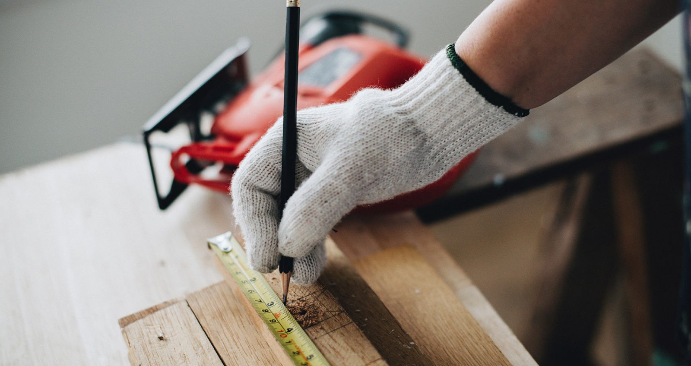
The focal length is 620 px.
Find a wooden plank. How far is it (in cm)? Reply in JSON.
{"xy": [575, 133], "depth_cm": 69.4}
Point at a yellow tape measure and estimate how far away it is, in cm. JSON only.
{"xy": [266, 303], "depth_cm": 42.7}
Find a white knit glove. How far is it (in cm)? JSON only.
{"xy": [363, 158], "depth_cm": 40.0}
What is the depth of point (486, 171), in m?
0.659
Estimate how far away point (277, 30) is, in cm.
96.7
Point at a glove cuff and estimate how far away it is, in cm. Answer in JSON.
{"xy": [483, 85], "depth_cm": 40.6}
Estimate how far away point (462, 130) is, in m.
0.415
